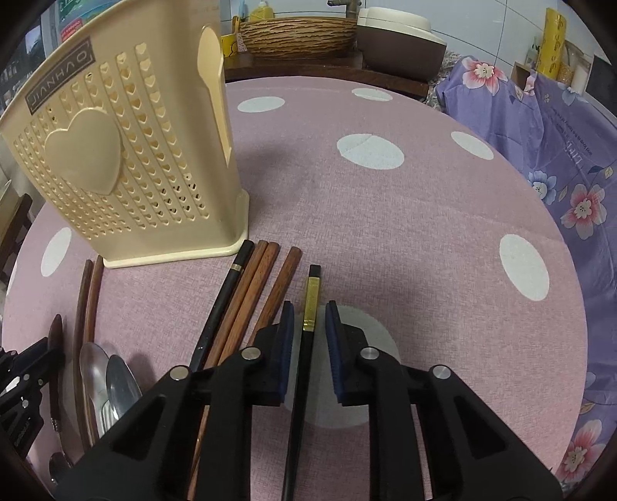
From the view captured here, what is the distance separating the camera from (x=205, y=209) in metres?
0.117

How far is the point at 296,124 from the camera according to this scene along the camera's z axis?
0.254 metres

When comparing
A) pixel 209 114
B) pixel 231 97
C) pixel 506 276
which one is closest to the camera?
pixel 209 114

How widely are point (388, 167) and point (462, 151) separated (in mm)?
134

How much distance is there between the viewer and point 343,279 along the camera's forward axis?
0.463 ft

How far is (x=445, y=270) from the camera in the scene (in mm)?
143

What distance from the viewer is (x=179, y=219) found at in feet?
0.396

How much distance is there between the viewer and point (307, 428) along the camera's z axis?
9.3 centimetres

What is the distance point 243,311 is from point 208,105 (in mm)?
104

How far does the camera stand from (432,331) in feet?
0.395

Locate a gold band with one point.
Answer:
(309,308)

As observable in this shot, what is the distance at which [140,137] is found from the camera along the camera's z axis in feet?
0.235

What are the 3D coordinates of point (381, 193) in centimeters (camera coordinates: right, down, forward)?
(5.9, -4.5, 18.4)

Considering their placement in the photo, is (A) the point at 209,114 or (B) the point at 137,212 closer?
(A) the point at 209,114

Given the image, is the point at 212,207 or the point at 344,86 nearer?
the point at 212,207

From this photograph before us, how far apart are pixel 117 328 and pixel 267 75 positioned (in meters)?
0.656

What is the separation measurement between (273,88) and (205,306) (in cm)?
37.9

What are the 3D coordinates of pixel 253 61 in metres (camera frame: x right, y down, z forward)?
(-0.169, -0.567, 0.538)
